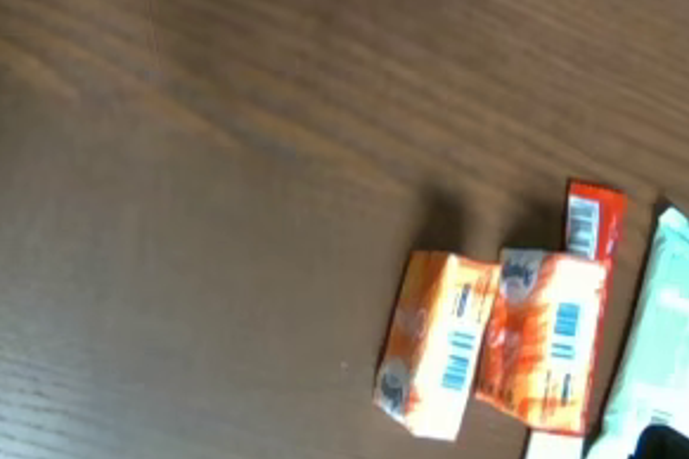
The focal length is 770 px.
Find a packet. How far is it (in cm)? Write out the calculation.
Pixel: (446, 299)
Endpoints: (410, 432), (457, 256)
Size in pixels = sqrt((457 - 410)**2 + (432 - 256)**2) = 182 px
Real size ~ 7.4 cm
Depth = focal length * real size / size in pixels = 770 * 7.4 / 182 = 31.3 cm
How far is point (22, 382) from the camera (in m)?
0.327
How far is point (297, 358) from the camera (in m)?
0.353
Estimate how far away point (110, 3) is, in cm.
33.9
